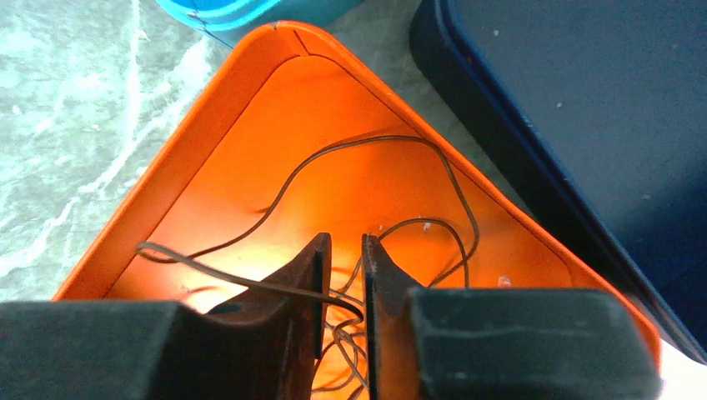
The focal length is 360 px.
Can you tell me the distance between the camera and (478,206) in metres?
0.17

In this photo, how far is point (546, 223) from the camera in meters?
0.17

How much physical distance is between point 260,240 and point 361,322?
65 mm

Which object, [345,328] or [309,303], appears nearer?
[309,303]

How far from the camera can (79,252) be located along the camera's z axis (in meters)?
0.18

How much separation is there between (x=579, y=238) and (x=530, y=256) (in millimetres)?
41

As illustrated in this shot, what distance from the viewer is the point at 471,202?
0.565 ft

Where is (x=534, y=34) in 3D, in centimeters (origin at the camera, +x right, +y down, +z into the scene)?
(7.7, -7.2, 15.9)

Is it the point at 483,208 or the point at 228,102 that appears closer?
the point at 228,102

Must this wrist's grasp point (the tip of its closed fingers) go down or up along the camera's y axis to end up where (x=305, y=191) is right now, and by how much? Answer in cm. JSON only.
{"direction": "up", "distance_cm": 2.2}

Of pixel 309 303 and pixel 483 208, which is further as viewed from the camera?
pixel 483 208

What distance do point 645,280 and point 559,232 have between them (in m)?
0.04

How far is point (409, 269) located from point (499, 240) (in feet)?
0.15

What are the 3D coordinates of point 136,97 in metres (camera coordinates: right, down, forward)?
(-0.101, -0.045, 0.162)

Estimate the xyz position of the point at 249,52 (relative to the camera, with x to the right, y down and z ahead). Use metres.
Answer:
(-0.034, -0.044, 0.110)

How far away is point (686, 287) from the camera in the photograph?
0.18 m

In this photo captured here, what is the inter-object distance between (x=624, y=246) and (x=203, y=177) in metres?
0.21

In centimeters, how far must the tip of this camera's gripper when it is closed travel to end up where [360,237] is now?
2.6

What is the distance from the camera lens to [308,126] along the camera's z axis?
0.16 metres

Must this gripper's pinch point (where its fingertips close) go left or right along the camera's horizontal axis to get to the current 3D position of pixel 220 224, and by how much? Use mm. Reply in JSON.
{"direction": "left", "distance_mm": 61}

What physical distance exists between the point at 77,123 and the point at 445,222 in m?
0.18

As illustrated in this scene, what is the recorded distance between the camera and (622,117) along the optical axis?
16.7 centimetres

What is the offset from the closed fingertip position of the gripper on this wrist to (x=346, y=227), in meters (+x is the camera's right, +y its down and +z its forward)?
(-0.001, -0.005, 0.024)

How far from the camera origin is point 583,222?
0.12 metres

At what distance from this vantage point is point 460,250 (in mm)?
177
